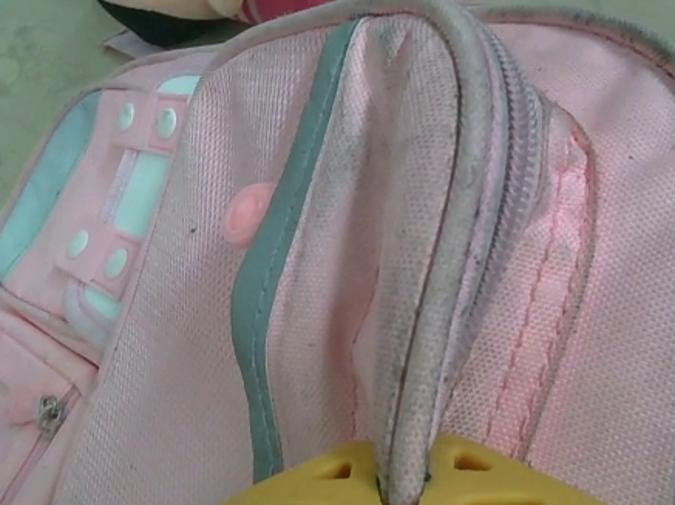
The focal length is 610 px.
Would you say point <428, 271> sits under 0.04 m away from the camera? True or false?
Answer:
False.
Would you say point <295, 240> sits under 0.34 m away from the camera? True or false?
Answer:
True.
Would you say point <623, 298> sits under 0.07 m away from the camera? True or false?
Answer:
False.
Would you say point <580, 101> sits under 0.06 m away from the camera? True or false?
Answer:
False.
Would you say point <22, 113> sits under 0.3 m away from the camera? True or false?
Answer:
False.
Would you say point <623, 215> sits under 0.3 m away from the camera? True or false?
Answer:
True.
